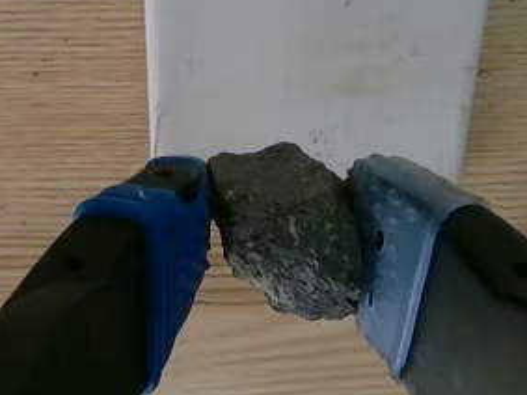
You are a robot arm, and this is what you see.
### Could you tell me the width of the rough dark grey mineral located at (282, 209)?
23 millimeters.

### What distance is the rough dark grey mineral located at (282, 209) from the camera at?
123 millimeters.

